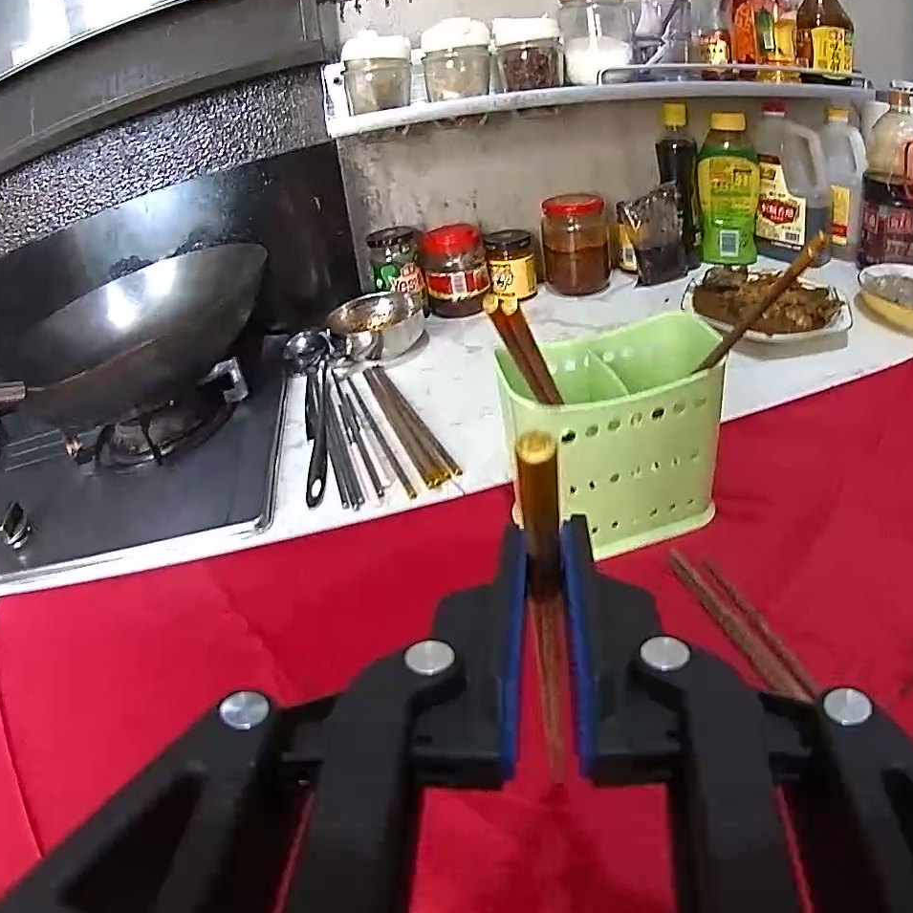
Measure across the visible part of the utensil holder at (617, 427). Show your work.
True span: about 15.6 cm
Opposite edges: (602, 329), (645, 546)
Span in pixels = sqrt((645 - 602)^2 + (546 - 329)^2) = 221 px
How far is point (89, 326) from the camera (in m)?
0.591
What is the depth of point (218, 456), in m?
0.533
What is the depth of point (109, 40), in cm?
48.8
